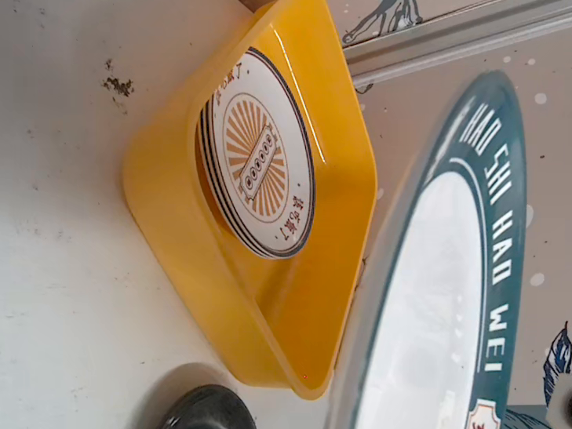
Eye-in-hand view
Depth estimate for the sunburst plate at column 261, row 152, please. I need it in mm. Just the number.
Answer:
501
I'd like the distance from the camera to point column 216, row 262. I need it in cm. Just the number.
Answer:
33.8
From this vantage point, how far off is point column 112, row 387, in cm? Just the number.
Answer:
32.7
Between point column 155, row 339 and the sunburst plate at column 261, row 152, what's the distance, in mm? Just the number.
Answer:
201
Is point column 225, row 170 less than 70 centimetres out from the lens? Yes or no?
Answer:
Yes.
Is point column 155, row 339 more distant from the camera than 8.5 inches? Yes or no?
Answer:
Yes.
